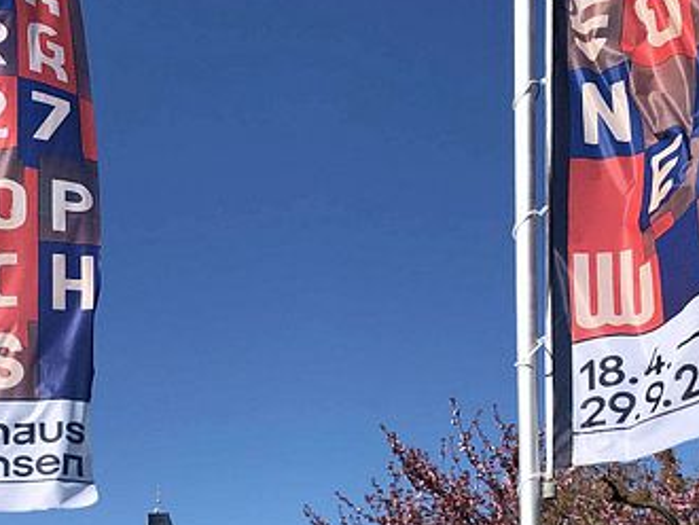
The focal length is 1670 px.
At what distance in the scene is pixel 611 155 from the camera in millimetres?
13931

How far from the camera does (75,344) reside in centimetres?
1654

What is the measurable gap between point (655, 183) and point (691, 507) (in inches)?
596

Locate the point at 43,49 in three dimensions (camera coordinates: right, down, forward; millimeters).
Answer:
(-3214, -2238, 17321)

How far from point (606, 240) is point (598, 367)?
104 cm

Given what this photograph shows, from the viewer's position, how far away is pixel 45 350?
53.6ft

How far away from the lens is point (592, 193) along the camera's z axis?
13895mm

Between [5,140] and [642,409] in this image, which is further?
[5,140]

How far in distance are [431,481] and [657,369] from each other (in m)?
18.1

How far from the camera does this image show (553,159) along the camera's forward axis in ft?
45.8

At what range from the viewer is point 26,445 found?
1603cm

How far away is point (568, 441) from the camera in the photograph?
45.1 feet

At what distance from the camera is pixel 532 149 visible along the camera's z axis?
1500 cm

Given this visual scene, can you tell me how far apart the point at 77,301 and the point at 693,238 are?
6412mm

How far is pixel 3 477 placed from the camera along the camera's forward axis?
16.0 meters

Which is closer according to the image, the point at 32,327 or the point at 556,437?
the point at 556,437

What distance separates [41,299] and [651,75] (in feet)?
21.0

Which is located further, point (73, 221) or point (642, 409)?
point (73, 221)

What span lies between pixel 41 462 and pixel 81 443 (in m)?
0.47

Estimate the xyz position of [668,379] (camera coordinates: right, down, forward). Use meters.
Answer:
(2.51, 0.93, 13.42)

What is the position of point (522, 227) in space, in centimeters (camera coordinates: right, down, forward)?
(150, -30, 1470)
